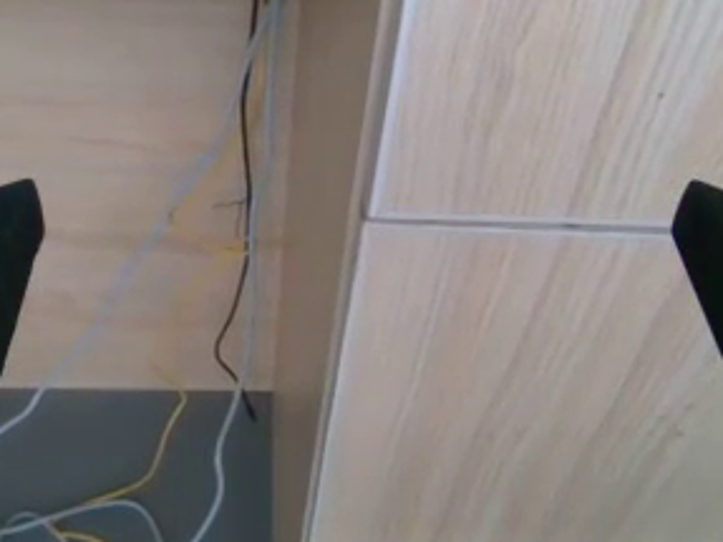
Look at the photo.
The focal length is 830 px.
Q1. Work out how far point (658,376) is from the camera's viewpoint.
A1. 436 mm

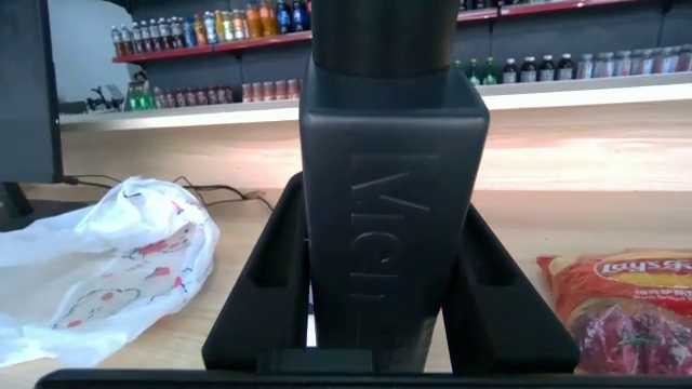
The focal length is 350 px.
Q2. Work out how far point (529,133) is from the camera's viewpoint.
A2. 555 mm

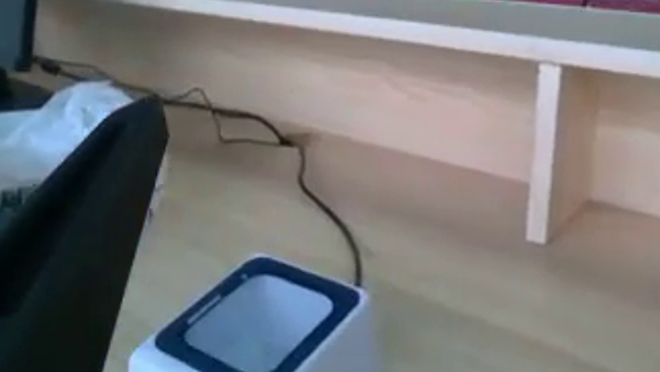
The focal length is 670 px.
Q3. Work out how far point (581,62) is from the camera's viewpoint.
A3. 461 mm

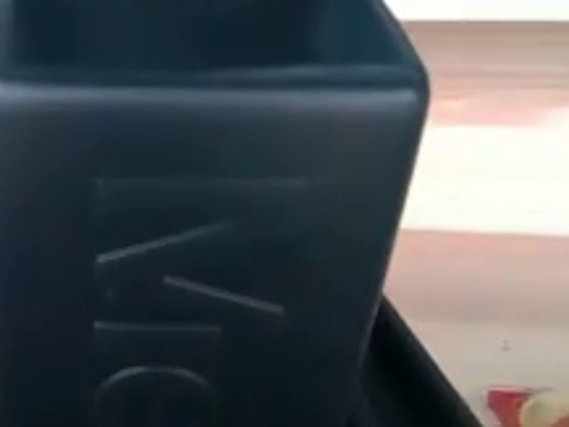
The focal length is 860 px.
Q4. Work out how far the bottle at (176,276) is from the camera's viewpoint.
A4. 71 mm

